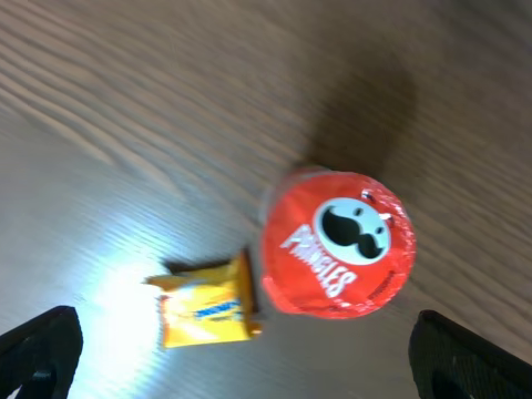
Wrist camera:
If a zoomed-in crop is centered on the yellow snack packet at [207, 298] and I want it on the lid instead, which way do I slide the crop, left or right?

right

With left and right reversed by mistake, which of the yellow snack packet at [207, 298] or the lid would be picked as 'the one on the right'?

the yellow snack packet

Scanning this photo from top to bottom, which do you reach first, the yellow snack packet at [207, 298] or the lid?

the lid

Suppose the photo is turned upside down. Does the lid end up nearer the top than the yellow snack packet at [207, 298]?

no

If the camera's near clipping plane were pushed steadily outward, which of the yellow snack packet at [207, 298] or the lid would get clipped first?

the lid

